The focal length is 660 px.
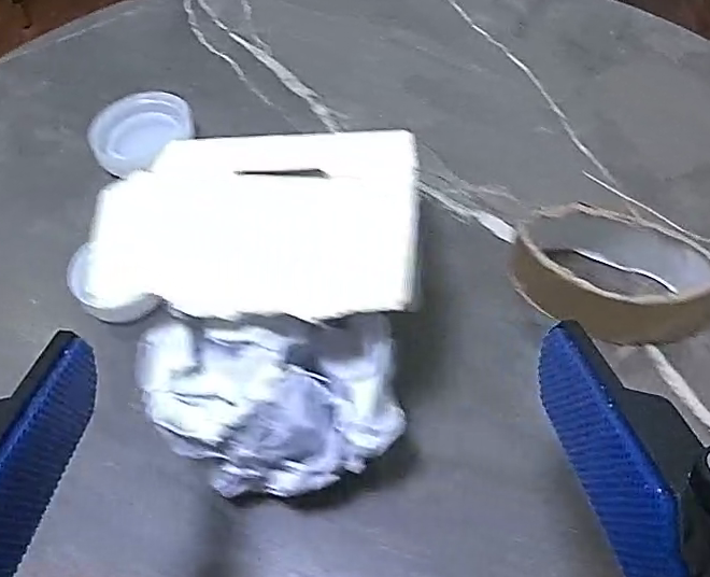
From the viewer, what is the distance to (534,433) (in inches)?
6.71

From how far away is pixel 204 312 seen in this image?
143 millimetres

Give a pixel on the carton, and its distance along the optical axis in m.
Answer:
[265,223], 0.146 m

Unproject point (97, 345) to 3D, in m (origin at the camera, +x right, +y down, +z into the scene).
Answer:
(-0.079, 0.020, 0.194)

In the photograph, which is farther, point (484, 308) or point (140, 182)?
point (484, 308)

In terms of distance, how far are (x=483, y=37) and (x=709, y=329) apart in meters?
0.16

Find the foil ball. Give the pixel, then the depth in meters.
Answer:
(275,417), 0.141 meters

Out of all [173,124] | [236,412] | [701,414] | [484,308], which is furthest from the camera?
[173,124]

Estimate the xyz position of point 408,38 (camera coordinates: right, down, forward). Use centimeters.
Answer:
(2.5, -11.0, 27.6)

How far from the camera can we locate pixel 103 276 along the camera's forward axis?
14.4 cm

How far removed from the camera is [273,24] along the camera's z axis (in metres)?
0.29

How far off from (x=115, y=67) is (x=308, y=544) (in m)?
0.23

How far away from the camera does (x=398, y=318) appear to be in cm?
19.5

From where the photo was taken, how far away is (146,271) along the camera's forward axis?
14.2cm

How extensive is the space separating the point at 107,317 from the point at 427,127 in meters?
0.13

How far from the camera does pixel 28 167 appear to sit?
243 mm

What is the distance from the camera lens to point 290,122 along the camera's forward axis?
24.8 cm

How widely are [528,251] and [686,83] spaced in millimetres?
135

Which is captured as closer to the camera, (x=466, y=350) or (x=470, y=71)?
(x=466, y=350)
